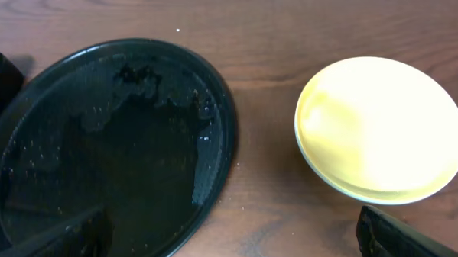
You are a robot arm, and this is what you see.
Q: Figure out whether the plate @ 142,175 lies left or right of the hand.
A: Left
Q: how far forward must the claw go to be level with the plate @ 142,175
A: 20.1 cm
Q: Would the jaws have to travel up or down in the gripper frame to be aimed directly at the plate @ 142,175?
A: Down
